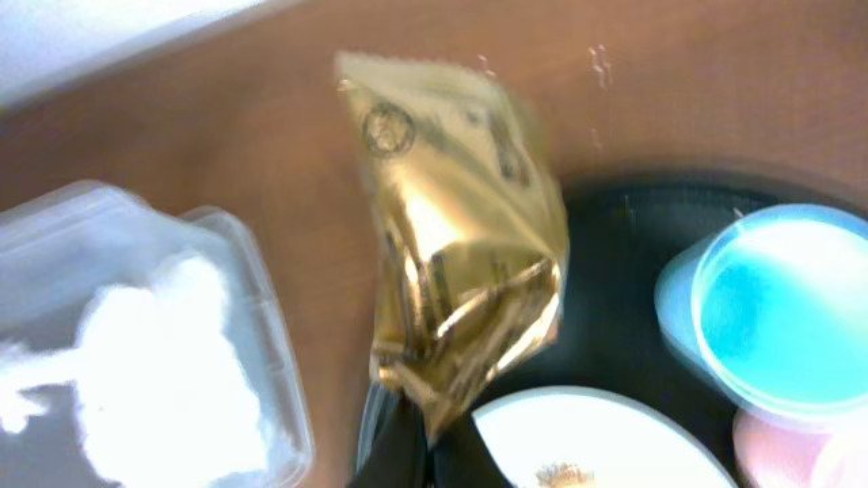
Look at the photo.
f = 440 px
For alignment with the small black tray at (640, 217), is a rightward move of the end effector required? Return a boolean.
True
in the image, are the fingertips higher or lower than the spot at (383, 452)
Higher
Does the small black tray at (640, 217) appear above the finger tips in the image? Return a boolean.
True
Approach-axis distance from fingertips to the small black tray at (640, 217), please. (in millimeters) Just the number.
167
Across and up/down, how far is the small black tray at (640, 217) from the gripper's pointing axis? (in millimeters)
right 120 and down 26
